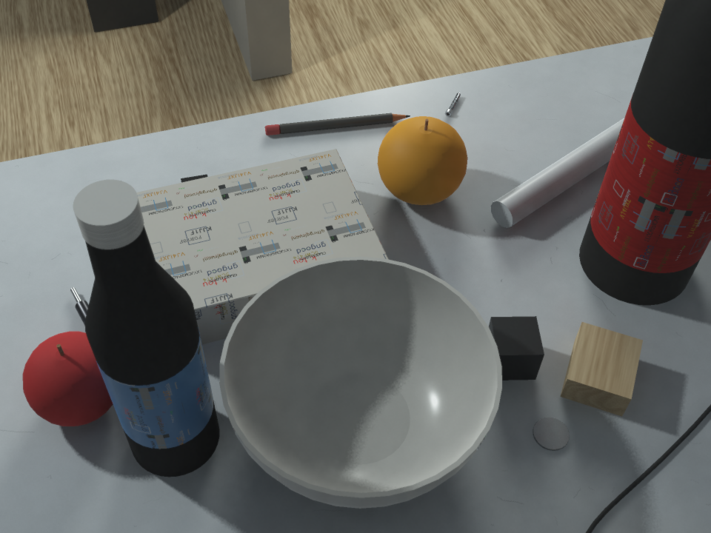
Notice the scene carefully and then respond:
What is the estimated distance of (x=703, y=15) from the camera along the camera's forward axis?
0.49 metres

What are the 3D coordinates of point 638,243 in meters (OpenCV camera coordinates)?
(0.204, -0.016, 0.613)

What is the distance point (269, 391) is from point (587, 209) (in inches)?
12.68

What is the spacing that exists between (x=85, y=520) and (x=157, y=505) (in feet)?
0.15

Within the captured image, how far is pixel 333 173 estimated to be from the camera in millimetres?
682

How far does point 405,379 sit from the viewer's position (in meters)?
0.61

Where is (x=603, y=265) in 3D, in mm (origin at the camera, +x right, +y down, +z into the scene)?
(190, -1, 651)

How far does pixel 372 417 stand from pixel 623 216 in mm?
229

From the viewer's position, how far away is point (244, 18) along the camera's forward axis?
170.5 centimetres

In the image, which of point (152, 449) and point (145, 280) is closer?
point (145, 280)

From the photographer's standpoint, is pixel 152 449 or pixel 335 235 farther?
pixel 335 235

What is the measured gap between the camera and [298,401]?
59.3 centimetres

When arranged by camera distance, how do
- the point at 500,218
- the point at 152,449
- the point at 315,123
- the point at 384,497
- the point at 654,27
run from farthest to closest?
the point at 654,27 > the point at 315,123 > the point at 500,218 > the point at 152,449 > the point at 384,497

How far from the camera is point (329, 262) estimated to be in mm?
589

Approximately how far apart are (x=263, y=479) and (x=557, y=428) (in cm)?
20.4

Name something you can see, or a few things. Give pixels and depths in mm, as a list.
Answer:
- bowl (360, 380): 607 mm
- block (602, 369): 594 mm

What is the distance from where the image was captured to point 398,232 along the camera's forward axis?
70.3cm

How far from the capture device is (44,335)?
2.069 feet
